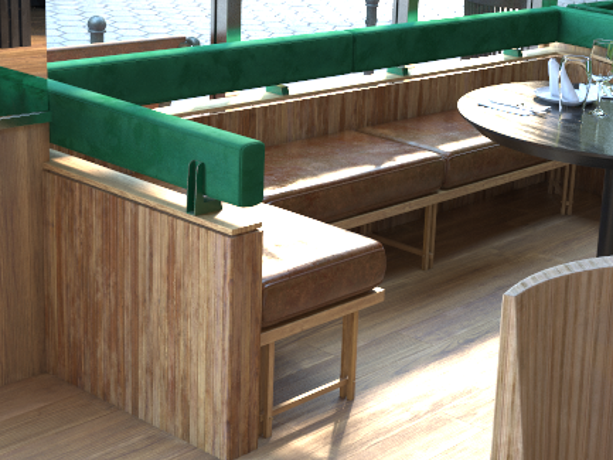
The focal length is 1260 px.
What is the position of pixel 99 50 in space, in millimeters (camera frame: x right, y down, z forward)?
(-664, -591, 4280)

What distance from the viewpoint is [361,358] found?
4.00m

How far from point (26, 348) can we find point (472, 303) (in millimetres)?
1504

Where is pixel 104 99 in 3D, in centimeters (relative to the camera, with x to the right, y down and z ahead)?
(-54, -36, 355)

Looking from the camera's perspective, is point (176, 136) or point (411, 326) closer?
point (176, 136)

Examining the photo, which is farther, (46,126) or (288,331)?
(46,126)

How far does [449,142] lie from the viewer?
4.74m

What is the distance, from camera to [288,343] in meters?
4.11

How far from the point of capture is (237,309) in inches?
128

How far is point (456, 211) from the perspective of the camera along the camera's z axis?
5.48 meters

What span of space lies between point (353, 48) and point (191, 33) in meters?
0.65

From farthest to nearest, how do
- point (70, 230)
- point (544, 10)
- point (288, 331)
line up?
1. point (544, 10)
2. point (70, 230)
3. point (288, 331)

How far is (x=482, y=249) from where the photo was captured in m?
5.01

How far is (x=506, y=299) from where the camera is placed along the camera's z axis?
1460mm

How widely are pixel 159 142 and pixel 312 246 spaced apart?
1.71 feet

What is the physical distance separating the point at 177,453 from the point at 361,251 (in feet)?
2.37

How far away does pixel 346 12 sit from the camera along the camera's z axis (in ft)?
16.5

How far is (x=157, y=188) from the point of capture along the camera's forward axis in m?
3.49

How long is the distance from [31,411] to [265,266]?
783mm

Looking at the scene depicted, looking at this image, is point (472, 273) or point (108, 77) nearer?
point (108, 77)

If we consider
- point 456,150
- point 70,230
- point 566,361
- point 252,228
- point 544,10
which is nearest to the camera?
point 566,361

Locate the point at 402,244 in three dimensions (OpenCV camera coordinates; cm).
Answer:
(37, 5, 485)

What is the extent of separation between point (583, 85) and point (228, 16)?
137cm
